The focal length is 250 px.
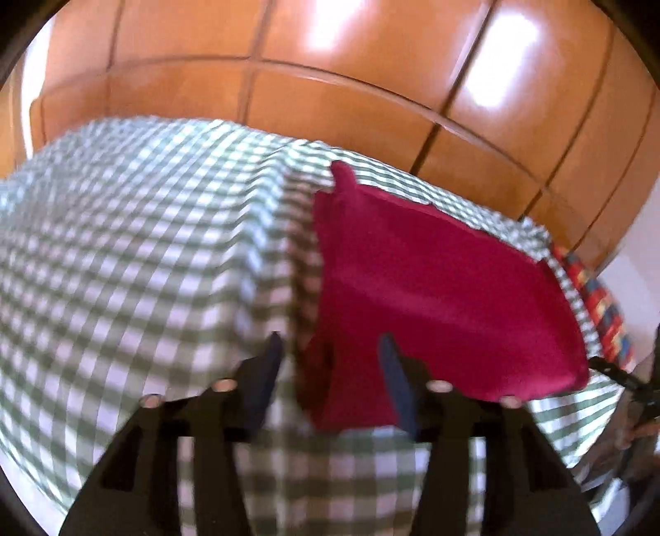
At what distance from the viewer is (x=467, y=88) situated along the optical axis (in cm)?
35.1

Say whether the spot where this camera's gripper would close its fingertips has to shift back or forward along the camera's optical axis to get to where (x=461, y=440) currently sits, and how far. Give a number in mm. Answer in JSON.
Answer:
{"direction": "back", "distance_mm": 79}

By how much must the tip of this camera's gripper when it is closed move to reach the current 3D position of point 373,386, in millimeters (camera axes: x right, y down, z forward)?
(26, 28, 4)

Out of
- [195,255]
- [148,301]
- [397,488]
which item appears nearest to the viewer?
[397,488]

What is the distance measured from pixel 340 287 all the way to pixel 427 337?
7.1 centimetres

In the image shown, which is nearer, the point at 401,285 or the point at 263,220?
the point at 401,285

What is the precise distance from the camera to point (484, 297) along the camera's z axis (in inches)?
8.07

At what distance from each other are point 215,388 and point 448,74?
22.59 inches

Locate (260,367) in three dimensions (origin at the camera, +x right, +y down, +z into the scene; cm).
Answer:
(-2.5, 3.4, 8.8)

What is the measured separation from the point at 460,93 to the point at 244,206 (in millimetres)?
478

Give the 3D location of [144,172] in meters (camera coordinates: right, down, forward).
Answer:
(-0.243, -0.136, 0.249)

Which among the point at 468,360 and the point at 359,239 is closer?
the point at 468,360

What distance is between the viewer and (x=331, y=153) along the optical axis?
1.275ft

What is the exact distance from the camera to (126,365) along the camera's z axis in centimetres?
11.5

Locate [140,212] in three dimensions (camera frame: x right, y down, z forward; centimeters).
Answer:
(-19.7, -6.6, 20.6)

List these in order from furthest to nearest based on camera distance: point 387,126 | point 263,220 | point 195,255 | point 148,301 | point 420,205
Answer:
point 387,126, point 420,205, point 263,220, point 195,255, point 148,301

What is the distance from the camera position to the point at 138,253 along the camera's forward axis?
176mm

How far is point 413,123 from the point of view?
429mm

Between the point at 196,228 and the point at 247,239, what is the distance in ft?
0.201

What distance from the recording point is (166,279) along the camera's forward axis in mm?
170

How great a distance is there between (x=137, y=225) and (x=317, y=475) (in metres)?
0.258

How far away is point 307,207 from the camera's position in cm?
27.5

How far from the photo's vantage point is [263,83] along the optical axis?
1.208 ft

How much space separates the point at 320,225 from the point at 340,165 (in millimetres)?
71

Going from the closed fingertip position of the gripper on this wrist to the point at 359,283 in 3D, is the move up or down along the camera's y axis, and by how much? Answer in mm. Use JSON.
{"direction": "up", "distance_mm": 29}

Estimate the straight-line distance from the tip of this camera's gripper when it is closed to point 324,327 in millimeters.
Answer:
31

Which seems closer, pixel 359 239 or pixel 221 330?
pixel 221 330
